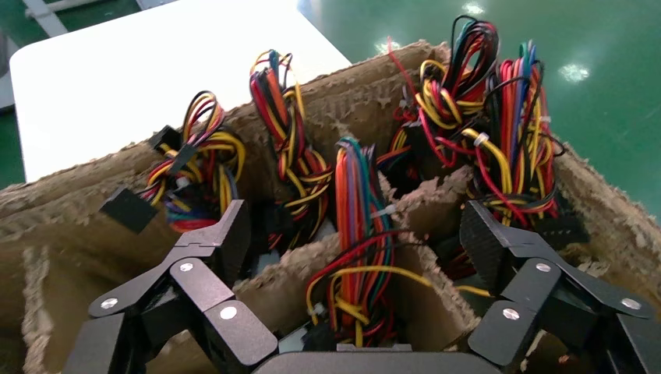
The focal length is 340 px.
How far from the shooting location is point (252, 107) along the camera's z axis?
8.25 inches

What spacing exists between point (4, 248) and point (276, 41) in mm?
547

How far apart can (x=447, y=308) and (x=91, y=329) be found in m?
0.150

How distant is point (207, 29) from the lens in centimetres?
66.9

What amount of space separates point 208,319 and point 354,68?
18.9 cm

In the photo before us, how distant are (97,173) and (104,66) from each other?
57.6 cm

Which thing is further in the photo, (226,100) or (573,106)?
(573,106)

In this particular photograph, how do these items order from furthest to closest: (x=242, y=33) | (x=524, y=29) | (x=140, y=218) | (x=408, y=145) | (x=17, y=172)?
1. (x=524, y=29)
2. (x=17, y=172)
3. (x=242, y=33)
4. (x=408, y=145)
5. (x=140, y=218)

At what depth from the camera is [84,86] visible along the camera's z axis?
60.4cm

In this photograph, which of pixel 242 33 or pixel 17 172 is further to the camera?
pixel 17 172

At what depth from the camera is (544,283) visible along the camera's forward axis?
9.1 cm

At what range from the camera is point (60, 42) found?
68.8cm

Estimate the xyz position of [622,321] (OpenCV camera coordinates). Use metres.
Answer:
(0.070, 0.031, 0.081)

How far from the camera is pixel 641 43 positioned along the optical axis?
1439 mm

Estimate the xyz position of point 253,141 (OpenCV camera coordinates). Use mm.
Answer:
(-50, -31, 214)

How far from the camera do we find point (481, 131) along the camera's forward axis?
0.185 m

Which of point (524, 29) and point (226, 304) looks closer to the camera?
point (226, 304)

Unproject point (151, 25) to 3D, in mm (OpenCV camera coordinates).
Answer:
(-373, -341, 693)

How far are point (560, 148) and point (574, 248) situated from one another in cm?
5.6

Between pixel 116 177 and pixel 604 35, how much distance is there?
196.8cm

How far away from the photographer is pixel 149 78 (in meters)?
0.601

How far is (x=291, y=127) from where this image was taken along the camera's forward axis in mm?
187

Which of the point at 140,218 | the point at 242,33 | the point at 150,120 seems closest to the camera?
the point at 140,218
